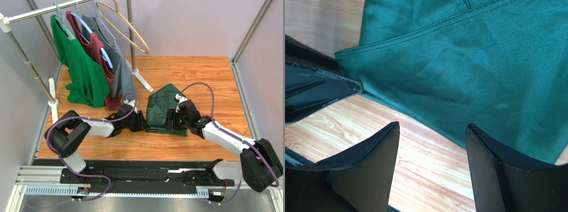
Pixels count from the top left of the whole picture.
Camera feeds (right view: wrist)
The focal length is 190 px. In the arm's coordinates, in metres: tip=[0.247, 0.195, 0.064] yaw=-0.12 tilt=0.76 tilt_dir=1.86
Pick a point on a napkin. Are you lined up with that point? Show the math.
Napkin: pixel (494, 66)
Where the gripper would land if it went straight down: (449, 113)
Error right in the image ≈ 0.042 m
Error up in the image ≈ 0.046 m
Image right, in the arm's axes = (cos(yaw), sin(yaw)) = (cos(-0.12), sin(-0.12)) = (0.993, -0.120)
Image up, in the arm's axes = (-sin(yaw), cos(yaw)) = (0.120, 0.993)
Move = error right × image right + error up × image up = 0.042 × (0.993, -0.120) + 0.046 × (0.120, 0.993) = (0.047, 0.041) m
Target = tip + move = (0.247, 0.195) + (0.047, 0.041) = (0.294, 0.236) m
Length of the move = √(0.047² + 0.041²) = 0.062 m
Lined up (within 0.02 m)? 0.062 ≥ 0.02, so no
